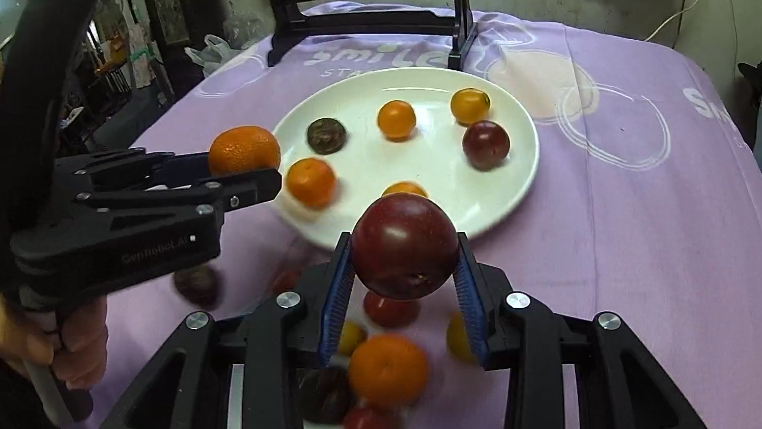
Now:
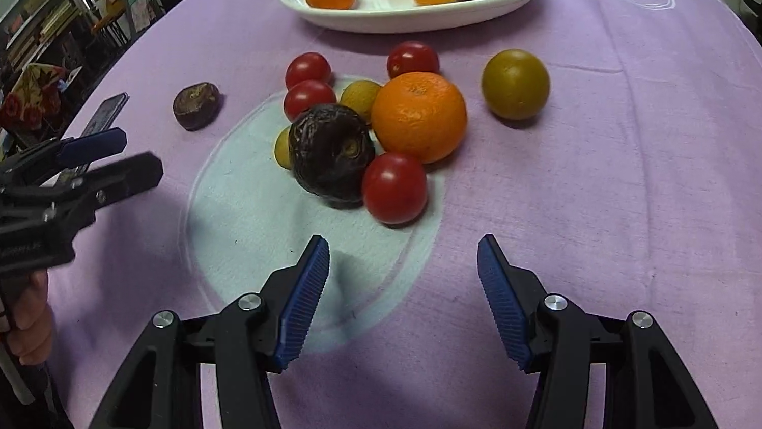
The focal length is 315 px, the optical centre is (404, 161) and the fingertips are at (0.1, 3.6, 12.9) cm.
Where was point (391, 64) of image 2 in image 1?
[368, 307]
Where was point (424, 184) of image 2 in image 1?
[391, 421]
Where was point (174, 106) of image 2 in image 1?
[178, 281]
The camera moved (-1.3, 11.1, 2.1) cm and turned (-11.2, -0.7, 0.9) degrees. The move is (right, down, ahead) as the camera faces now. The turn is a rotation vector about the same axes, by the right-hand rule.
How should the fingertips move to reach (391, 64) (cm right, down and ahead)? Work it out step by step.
In image 1: (368, 307)
Lens distortion: too large to triangulate
Depth ≈ 17.4 cm
Right of the camera ≈ -0.7 cm
Down from the camera ≈ -5.6 cm
From the fingertips = (right, down, depth) - fingertips = (-0.7, -5.6, 17.4) - (0.1, 3.6, 12.9) = (-0.8, -9.2, 4.5) cm
Between the fingers? no
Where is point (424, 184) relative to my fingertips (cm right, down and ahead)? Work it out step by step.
In image 1: (391, 421)
Lens distortion: too large to triangulate
Depth ≈ 13.0 cm
Right of the camera = (x - centre x) × depth / focal length = (424 - 404) × 13.0 / 315 = 0.8 cm
Down from the camera = (y - centre y) × depth / focal length = (184 - 161) × 13.0 / 315 = 0.9 cm
From the fingertips = (right, down, depth) - fingertips = (0.8, 0.9, 13.0) - (0.1, 3.6, 12.9) = (0.7, -2.7, 0.1) cm
Between the fingers? no
